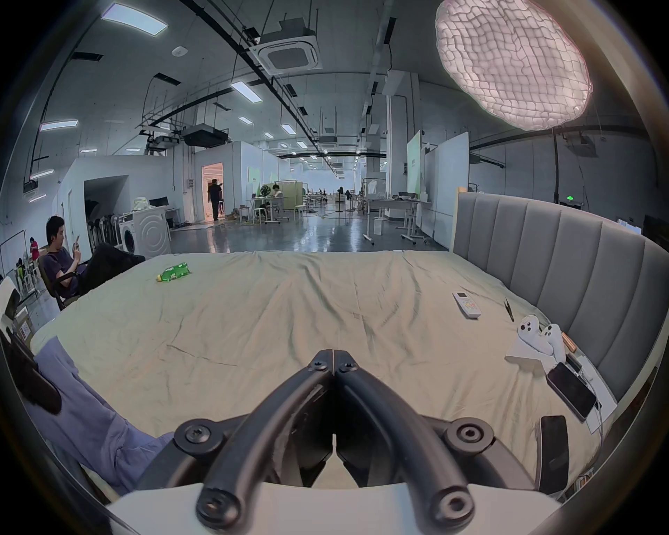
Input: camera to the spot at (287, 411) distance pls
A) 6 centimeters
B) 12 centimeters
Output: A)
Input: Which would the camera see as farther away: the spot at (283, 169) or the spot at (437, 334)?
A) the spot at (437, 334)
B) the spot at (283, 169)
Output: B)
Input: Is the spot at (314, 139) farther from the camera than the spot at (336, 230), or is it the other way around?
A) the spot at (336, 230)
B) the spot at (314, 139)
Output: B)
